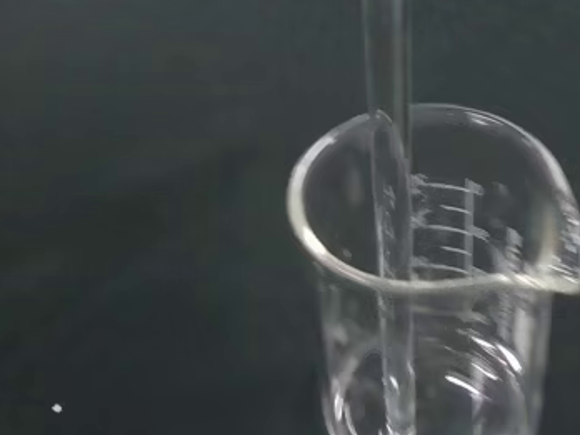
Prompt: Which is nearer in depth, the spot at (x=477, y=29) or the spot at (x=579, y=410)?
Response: The spot at (x=579, y=410).

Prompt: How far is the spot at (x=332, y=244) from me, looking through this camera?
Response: 10.9 inches.

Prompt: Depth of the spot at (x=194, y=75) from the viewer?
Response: 18.1 inches.

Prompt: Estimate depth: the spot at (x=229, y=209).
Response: 15.6 inches.

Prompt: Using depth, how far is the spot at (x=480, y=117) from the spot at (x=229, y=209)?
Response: 5.8 inches.

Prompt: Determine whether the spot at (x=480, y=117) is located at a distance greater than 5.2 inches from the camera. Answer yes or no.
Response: Yes.

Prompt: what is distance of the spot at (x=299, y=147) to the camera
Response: 16.4 inches.

